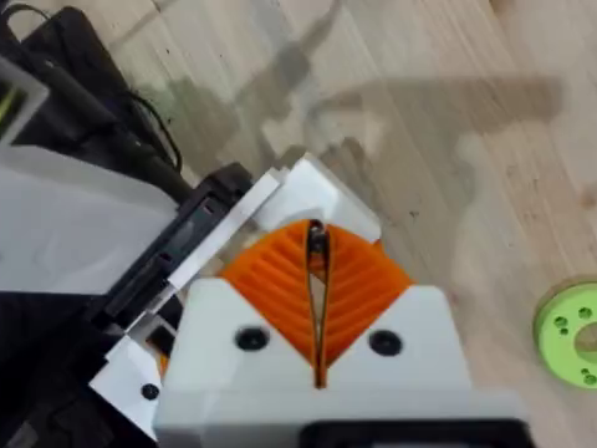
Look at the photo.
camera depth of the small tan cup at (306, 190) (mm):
Can't see any small tan cup
pixel (424, 275) camera range (mm):
400
pixel of the thin dark screw:
(316, 247)
